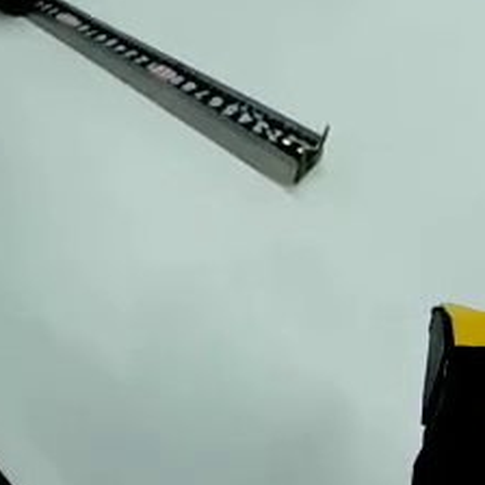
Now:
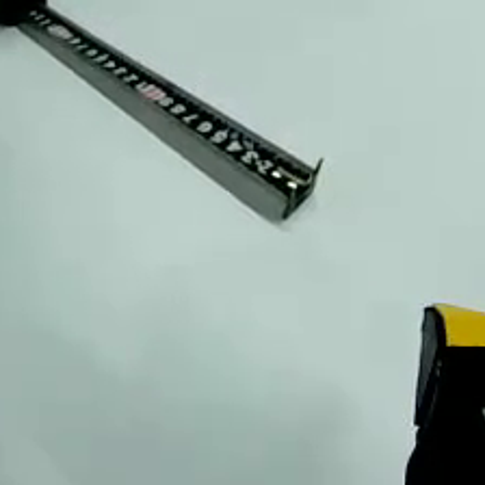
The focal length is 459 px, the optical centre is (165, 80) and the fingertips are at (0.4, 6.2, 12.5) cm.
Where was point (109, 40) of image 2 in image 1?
[117, 25]
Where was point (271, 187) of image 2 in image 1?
[282, 153]
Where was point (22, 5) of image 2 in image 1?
out of view
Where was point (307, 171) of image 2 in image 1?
[315, 138]
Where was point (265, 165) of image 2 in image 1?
[275, 134]
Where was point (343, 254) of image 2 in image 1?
[347, 232]
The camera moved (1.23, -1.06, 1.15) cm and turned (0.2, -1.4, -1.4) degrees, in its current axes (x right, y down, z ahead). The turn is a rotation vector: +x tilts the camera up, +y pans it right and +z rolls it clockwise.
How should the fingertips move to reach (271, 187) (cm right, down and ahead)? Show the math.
In image 1: (282, 153)
Lens distortion: small
Without the rotation = (282, 153) rotated by (-0.2, 1.4, 1.4) degrees = (292, 158)
Shift in y = 158 - 187 = -29 px
Pixels from centre = 158 - 80 = 78 px
Depth = (focal length * move down - pixels from centre * move ahead) / shift = (459 * (-1.06) - 78 * 1.15) / (-29) = (-486.54 - 89.7) / (-29) = -576.24 / (-29) = 19.9 cm
Right of the camera: about 4.8 cm
Down from the camera: about 4.8 cm
Offset = (right, down, depth) - fingertips = (4.8, 4.8, 19.9) - (0.4, 6.2, 12.5) = (4.4, -1.4, 7.4) cm
Is that point where the fingertips would close? no
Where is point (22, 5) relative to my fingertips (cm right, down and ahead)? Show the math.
In image 1: out of view, so can't triangulate
Depth by eye: about 33.4 cm
Right of the camera: about -10.8 cm
Down from the camera: about -5.7 cm
Offset = (right, down, depth) - fingertips = (-10.8, -5.7, 33.4) - (0.4, 6.2, 12.5) = (-11.2, -11.9, 20.9) cm
Is that point where the fingertips would close? no
